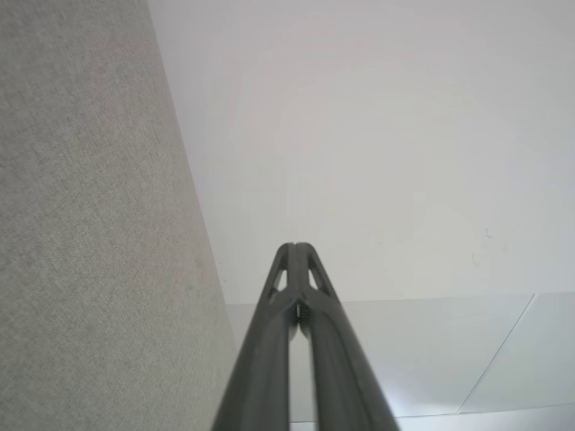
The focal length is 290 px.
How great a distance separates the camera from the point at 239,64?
0.462m

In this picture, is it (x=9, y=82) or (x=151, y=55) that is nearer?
(x=9, y=82)

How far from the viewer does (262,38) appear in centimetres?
43.9

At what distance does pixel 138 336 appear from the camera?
25.4 centimetres

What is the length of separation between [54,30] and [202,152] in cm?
37.9

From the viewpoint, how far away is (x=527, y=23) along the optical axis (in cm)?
39.9

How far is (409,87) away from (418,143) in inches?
4.01

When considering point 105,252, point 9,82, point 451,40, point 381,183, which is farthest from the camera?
point 381,183

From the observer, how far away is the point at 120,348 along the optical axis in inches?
9.07

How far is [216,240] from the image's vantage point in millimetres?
672

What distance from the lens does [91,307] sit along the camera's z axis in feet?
0.666

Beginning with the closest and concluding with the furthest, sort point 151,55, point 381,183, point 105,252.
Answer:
point 105,252, point 151,55, point 381,183

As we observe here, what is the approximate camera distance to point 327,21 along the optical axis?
1.373 ft

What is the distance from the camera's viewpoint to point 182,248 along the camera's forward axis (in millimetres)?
359

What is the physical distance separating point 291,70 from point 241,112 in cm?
11.2

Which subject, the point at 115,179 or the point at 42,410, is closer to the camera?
the point at 42,410

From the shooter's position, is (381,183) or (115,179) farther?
(381,183)

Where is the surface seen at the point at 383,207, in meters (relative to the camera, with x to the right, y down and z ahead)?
(0.191, -0.017, 0.587)

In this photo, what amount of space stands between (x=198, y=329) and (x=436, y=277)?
547 millimetres

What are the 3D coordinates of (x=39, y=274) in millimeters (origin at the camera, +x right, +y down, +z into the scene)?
(-139, 33, 163)

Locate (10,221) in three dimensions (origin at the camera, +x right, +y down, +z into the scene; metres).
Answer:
(-0.141, 0.003, 0.147)

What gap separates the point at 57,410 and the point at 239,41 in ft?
1.570

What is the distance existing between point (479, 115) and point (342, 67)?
244 mm
